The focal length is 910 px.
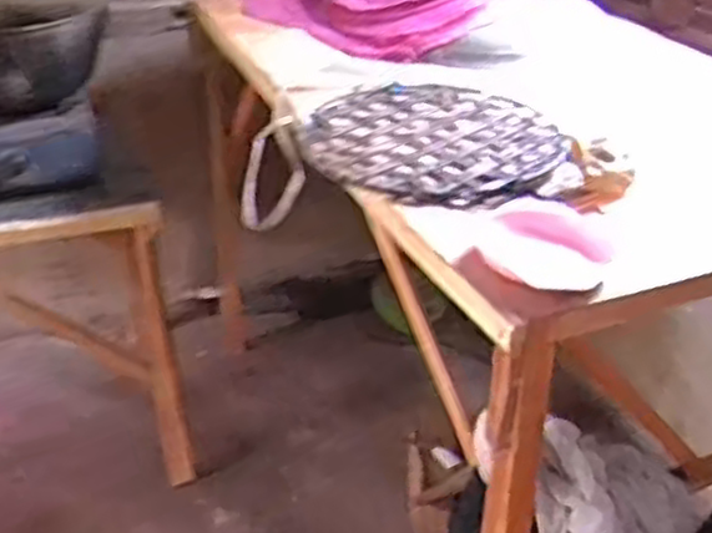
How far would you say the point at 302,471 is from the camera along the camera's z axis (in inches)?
82.42

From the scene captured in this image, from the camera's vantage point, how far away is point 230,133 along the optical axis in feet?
6.793

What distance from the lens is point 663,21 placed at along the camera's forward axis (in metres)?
1.913

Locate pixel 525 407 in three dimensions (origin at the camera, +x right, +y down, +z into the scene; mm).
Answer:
(170, 141, 921)

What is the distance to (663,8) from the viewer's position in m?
1.866

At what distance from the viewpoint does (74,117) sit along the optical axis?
5.405ft

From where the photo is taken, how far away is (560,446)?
1.013 meters

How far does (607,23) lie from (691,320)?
576 millimetres

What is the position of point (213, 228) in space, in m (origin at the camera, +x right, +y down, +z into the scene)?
(-0.347, -0.094, 2.216)

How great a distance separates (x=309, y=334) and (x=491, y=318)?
128.3 centimetres

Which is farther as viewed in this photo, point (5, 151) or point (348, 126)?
point (5, 151)

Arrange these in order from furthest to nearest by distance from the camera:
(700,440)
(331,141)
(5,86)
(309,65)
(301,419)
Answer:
(301,419) > (700,440) > (5,86) > (309,65) > (331,141)

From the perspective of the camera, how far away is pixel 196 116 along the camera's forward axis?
7.004 ft

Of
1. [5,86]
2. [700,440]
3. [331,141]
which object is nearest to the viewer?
[331,141]

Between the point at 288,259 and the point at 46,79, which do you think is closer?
the point at 46,79

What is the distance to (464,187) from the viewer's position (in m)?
1.089

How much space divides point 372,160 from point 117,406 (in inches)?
46.62

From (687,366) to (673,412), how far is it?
0.139m

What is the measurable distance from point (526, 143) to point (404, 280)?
0.786 ft

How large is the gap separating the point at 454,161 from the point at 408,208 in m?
0.140

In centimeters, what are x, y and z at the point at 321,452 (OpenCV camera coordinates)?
(-7.9, 41.9, 208.0)

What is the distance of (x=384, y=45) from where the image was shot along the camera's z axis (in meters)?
1.485

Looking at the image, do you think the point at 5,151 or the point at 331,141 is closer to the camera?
the point at 331,141
